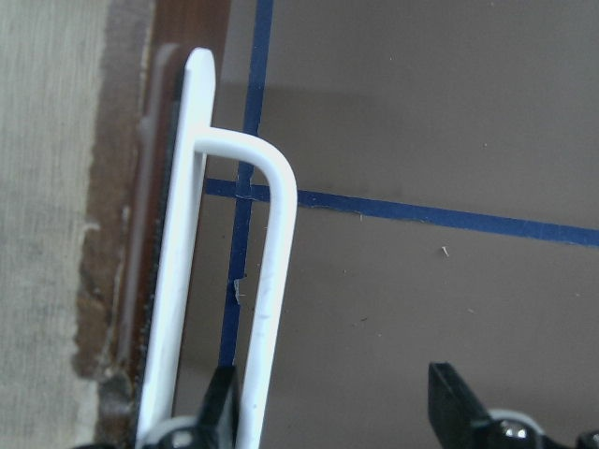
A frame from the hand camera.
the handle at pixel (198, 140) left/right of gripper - left
